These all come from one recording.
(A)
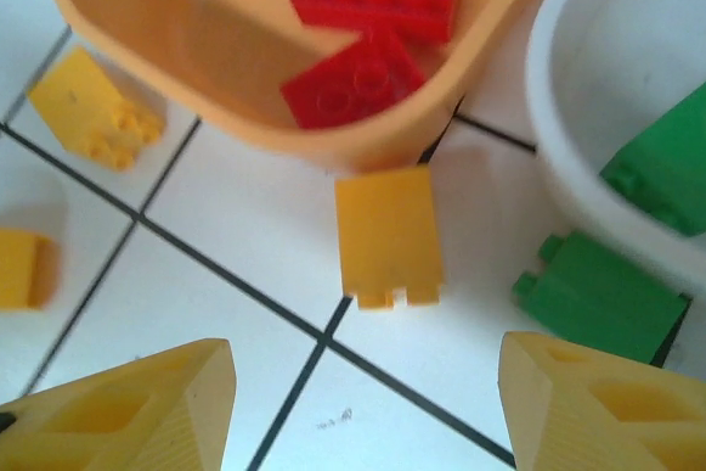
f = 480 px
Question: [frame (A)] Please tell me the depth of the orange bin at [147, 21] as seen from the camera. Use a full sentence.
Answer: The orange bin at [147, 21] lies at roughly 20.7 cm from the camera.

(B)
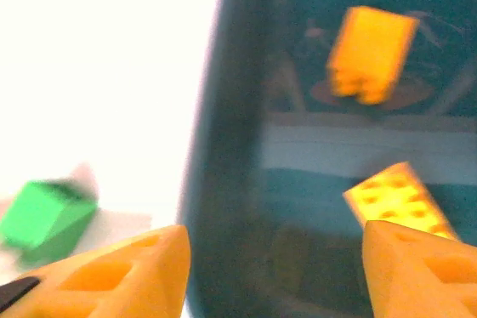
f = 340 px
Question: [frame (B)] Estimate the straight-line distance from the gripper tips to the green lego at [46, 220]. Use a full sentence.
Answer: The straight-line distance between the gripper tips and the green lego at [46, 220] is 16.1 cm.

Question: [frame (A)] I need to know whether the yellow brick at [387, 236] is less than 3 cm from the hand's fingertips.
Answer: no

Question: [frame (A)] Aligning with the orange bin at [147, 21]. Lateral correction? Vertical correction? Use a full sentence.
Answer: For a straight-on approach to the orange bin at [147, 21], shift the end effector 9.2 cm left and 4.3 cm up.

